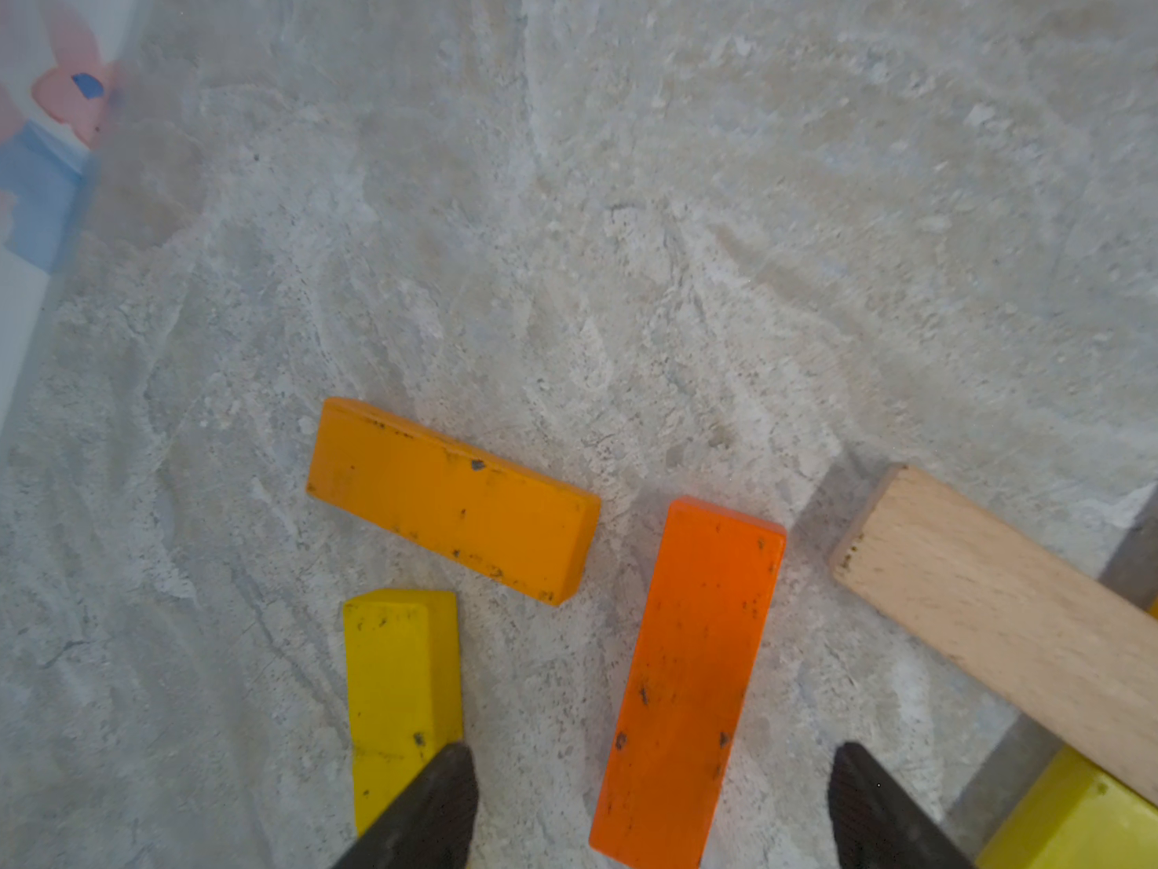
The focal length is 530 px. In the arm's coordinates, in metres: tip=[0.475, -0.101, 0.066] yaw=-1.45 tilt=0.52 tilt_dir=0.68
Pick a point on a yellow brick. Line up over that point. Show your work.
Yellow brick: pixel (396, 624)
Where the gripper would land: (698, 681)
Error right in the picture ≈ -0.086 m
Error up in the picture ≈ 0.006 m
Picture right, in the arm's axes = (cos(yaw), sin(yaw)) = (cos(-1.45), sin(-1.45)) = (0.121, -0.993)
Picture up, in the arm's axes = (-sin(yaw), cos(yaw)) = (0.993, 0.121)
Move = error right · picture right + error up · picture up = -0.086 · (0.121, -0.993) + 0.006 · (0.993, 0.121) = (-0.004, 0.086) m
New position = tip + move = (0.475, -0.101) + (-0.004, 0.086) = (0.471, -0.015) m
Distance to move = √((-0.004)² + 0.086²) = 0.086 m
Already lined up (within 0.02 m)? 0.086 ≥ 0.02, so no
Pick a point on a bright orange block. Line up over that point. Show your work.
Bright orange block: pixel (721, 548)
Where the gripper would land: (698, 681)
Error right in the picture ≈ 0.006 m
Error up in the picture ≈ 0.031 m
Picture right, in the arm's axes = (cos(yaw), sin(yaw)) = (cos(-1.45), sin(-1.45)) = (0.121, -0.993)
Picture up, in the arm's axes = (-sin(yaw), cos(yaw)) = (0.993, 0.121)
Move = error right · picture right + error up · picture up = 0.006 · (0.121, -0.993) + 0.031 · (0.993, 0.121) = (0.032, -0.002) m
New position = tip + move = (0.475, -0.101) + (0.032, -0.002) = (0.507, -0.103) m
Distance to move = √(0.032² + (-0.002)²) = 0.032 m
Already lined up (within 0.02 m)? 0.032 ≥ 0.02, so no
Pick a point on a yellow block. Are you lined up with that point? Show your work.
Yellow block: pixel (1087, 856)
Where the gripper would land: (698, 681)
Error right in the picture ≈ 0.081 m
Error up in the picture ≈ -0.026 m
Picture right, in the arm's axes = (cos(yaw), sin(yaw)) = (cos(-1.45), sin(-1.45)) = (0.121, -0.993)
Picture up, in the arm's axes = (-sin(yaw), cos(yaw)) = (0.993, 0.121)
Move = error right · picture right + error up · picture up = 0.081 · (0.121, -0.993) + (-0.026) · (0.993, 0.121) = (-0.016, -0.084) m
New position = tip + move = (0.475, -0.101) + (-0.016, -0.084) = (0.459, -0.185) m
Distance to move = √((-0.016)² + (-0.084)²) = 0.086 m
Lined up (within 0.02 m)? 0.086 ≥ 0.02, so no
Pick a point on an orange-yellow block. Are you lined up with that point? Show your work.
Orange-yellow block: pixel (512, 522)
Where the gripper would land: (698, 681)
Error right in the picture ≈ -0.050 m
Error up in the picture ≈ 0.034 m
Picture right, in the arm's axes = (cos(yaw), sin(yaw)) = (cos(-1.45), sin(-1.45)) = (0.121, -0.993)
Picture up, in the arm's axes = (-sin(yaw), cos(yaw)) = (0.993, 0.121)
Move = error right · picture right + error up · picture up = -0.050 · (0.121, -0.993) + 0.034 · (0.993, 0.121) = (0.028, 0.054) m
New position = tip + move = (0.475, -0.101) + (0.028, 0.054) = (0.503, -0.047) m
Distance to move = √(0.028² + 0.054²) = 0.061 m
Lined up (within 0.02 m)? 0.061 ≥ 0.02, so no
